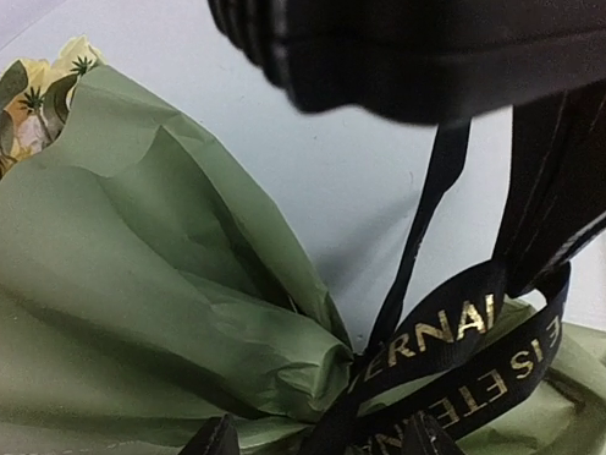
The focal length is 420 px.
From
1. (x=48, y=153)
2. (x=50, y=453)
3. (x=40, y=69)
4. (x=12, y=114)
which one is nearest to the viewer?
(x=50, y=453)

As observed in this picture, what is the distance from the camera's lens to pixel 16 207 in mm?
133

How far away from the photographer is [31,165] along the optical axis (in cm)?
16.0

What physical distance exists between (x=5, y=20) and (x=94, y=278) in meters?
0.589

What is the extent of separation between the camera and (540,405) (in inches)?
4.91

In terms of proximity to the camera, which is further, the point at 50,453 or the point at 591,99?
the point at 50,453

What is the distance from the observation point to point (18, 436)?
113 mm

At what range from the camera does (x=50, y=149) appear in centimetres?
19.8

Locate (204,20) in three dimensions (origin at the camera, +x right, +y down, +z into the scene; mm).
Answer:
(-113, -232, 421)

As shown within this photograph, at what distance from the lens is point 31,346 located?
6.02 inches

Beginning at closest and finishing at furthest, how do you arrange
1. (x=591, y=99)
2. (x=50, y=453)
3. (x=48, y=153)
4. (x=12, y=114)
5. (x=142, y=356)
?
1. (x=591, y=99)
2. (x=50, y=453)
3. (x=142, y=356)
4. (x=48, y=153)
5. (x=12, y=114)

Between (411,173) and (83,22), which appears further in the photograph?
(83,22)

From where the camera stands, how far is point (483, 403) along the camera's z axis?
0.111 metres

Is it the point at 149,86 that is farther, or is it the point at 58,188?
the point at 149,86

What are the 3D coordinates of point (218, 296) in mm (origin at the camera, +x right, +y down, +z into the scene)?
(-29, 23, 137)

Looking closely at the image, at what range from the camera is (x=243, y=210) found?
0.186m

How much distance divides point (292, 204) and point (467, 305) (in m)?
0.169

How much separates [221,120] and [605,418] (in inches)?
11.84

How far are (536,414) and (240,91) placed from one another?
30.8 cm

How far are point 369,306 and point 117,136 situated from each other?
0.538 ft

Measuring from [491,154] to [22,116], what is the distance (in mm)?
328

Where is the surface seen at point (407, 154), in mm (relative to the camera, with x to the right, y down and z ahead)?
(73, -51, 283)

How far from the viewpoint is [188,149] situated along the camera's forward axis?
196 mm
